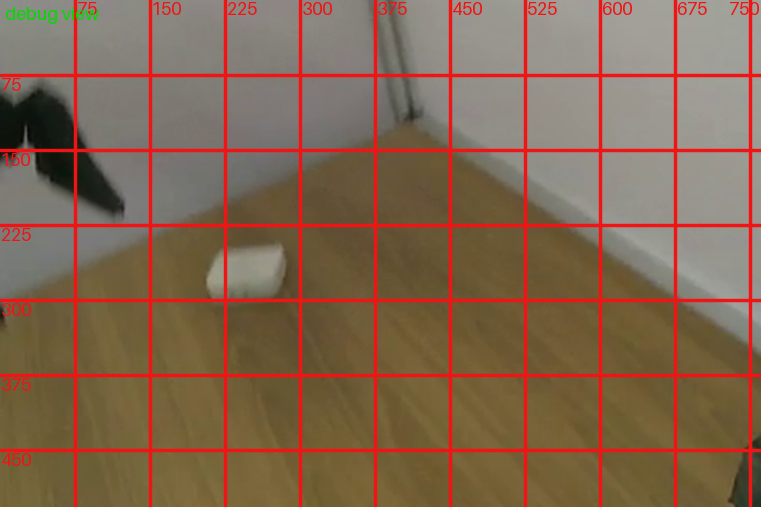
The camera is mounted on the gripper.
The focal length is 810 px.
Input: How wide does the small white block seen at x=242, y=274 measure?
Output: About 73 millimeters across.
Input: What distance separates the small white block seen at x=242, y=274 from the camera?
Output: Approximately 710 millimeters.
